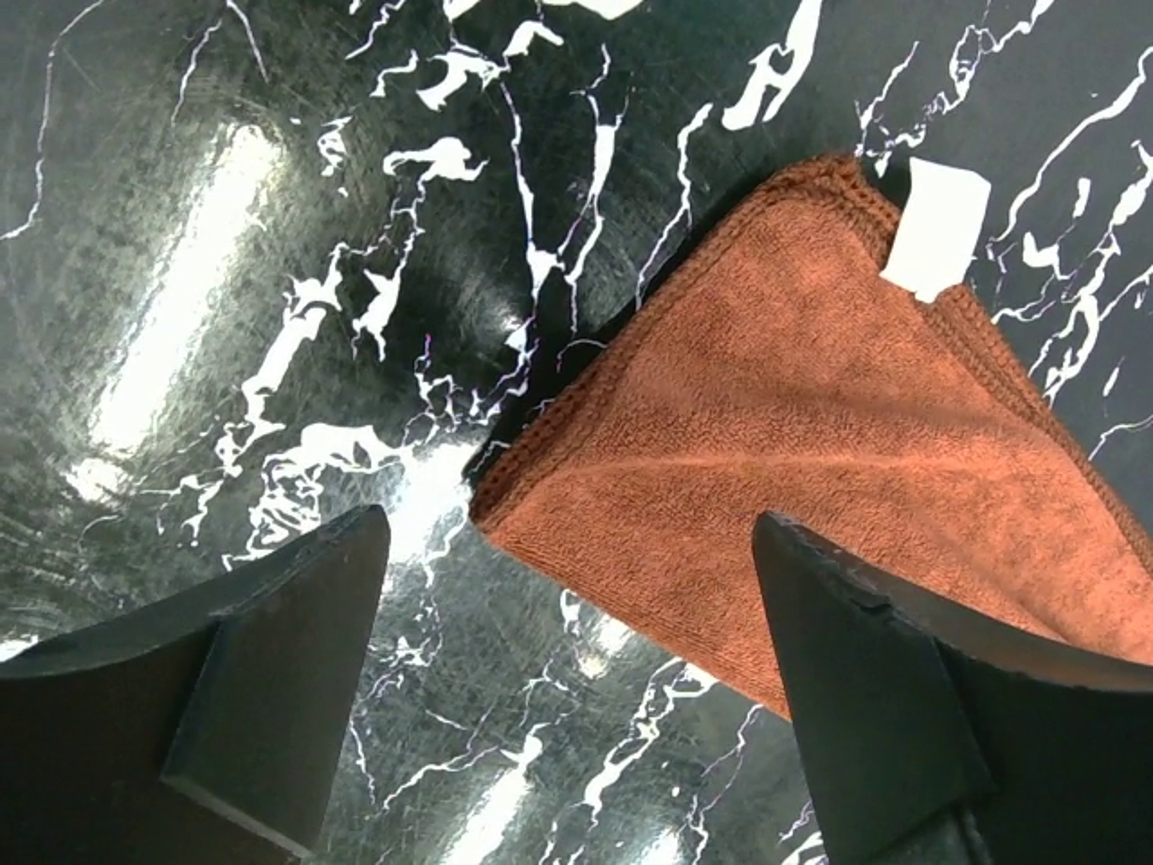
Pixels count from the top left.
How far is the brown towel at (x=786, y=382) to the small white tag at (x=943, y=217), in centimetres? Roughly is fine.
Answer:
6 centimetres
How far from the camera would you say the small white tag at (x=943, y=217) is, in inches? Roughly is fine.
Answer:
8 inches
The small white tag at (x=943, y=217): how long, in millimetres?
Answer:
36 millimetres
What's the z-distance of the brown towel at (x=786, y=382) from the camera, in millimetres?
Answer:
201 millimetres
